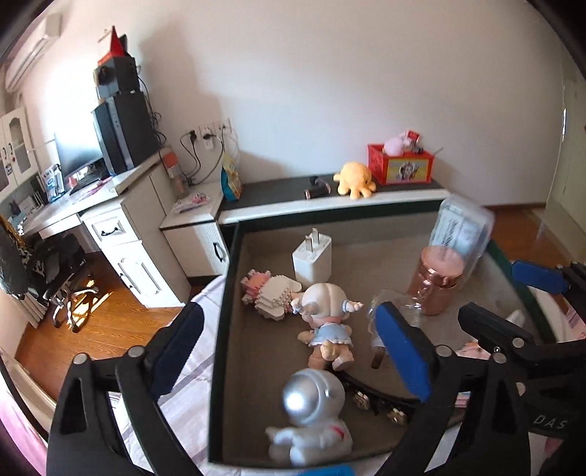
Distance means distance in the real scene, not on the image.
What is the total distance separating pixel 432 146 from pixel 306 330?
1.465m

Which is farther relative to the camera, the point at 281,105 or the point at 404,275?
the point at 281,105

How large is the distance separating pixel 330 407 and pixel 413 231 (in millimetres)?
240

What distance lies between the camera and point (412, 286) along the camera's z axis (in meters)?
0.191

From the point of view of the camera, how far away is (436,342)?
155mm

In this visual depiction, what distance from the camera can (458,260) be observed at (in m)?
0.164

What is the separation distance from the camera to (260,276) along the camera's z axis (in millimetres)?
215

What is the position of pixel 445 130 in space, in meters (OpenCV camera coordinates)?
(1.011, -0.709, 1.050)

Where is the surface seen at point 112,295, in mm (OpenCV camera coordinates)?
(-1232, 385, 1203)

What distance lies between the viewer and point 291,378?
0.422 feet

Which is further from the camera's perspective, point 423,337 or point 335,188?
point 335,188

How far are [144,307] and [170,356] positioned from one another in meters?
1.376

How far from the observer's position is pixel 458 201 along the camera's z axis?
17.3 centimetres

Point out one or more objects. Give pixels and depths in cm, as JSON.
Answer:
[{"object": "blue dress", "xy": [330, 334], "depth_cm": 15.7}, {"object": "dark-rimmed tray", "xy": [220, 330], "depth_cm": 14.8}, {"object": "white charger", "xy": [312, 258], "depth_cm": 19.6}]

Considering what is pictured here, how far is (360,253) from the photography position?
0.260 metres

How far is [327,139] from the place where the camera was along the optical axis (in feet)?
3.671

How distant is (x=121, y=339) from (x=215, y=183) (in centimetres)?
106.6

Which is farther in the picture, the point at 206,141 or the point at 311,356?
the point at 206,141
